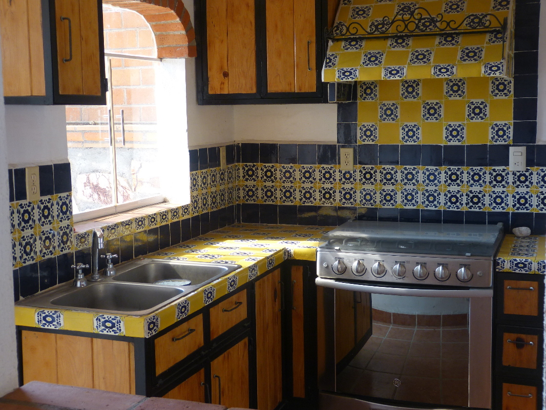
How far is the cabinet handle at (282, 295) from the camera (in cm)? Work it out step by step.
Opposite edges: (280, 280), (282, 310)
Physical size ≈ 13.5 cm
Size in the image = sqrt((282 - 280)^2 + (310 - 280)^2) = 30 px
Focal length ≈ 790 px
Distance from the camera = focal length * physical size / size in the image = 790 * 13.5 / 30 = 355.5 cm
